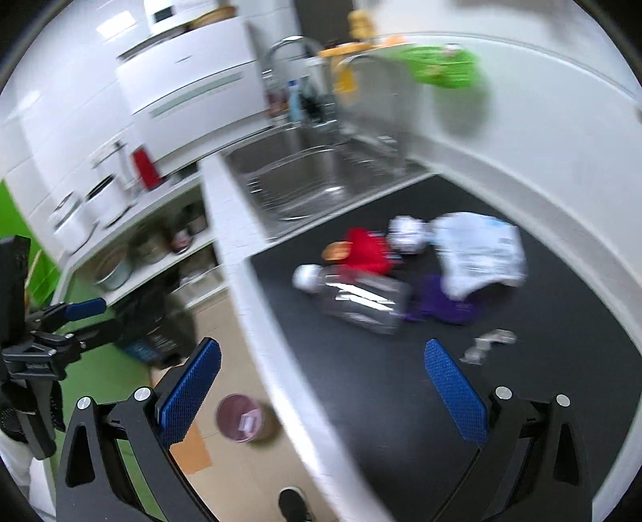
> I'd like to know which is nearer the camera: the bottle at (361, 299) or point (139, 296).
Pretty sure it's the bottle at (361, 299).
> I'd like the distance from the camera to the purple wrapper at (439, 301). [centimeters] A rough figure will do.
That's 27 centimeters.
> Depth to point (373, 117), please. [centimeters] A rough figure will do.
It's 65 centimeters away.
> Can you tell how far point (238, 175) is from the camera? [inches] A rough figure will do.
Depth: 26 inches.
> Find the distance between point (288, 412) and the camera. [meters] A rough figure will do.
I'd say 0.23 meters.
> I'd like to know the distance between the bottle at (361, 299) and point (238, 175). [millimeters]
The distance is about 596 millimeters.
